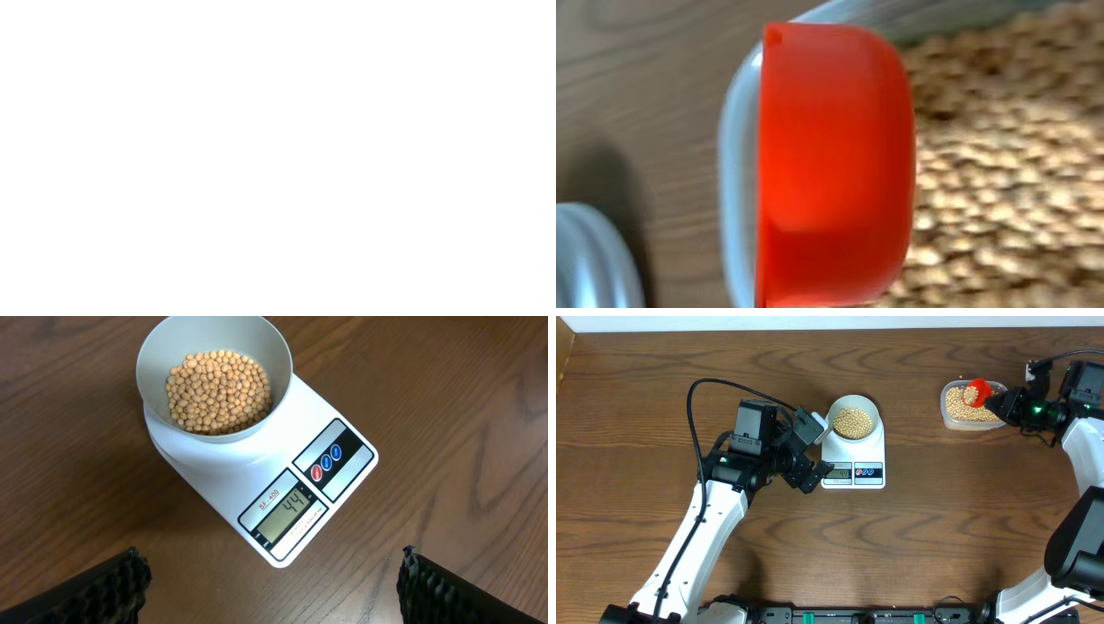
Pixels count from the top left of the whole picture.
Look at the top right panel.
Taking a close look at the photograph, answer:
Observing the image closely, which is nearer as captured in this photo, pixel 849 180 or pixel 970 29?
pixel 849 180

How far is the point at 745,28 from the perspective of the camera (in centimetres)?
29.5

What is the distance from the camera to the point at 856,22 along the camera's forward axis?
7.01 inches

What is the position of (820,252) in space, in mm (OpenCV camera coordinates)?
(-2, 17, 95)

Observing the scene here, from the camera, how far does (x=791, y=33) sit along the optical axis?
0.108 meters

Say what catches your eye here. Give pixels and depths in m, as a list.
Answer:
- red plastic scoop (832, 167): 0.095 m

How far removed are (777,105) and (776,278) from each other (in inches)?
1.15

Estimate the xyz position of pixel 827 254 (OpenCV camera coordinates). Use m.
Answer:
(-0.001, 0.017, 0.096)

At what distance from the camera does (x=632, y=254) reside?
0.333m

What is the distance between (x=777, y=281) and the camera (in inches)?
3.69

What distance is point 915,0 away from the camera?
16.9cm

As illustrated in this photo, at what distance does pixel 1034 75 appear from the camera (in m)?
0.166

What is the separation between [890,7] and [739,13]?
0.146 metres

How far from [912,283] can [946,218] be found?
2.4cm

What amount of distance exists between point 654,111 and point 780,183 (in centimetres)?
26.1

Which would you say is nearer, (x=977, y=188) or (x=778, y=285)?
(x=778, y=285)

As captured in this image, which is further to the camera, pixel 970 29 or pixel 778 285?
pixel 970 29

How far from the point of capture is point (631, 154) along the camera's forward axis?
0.342 metres
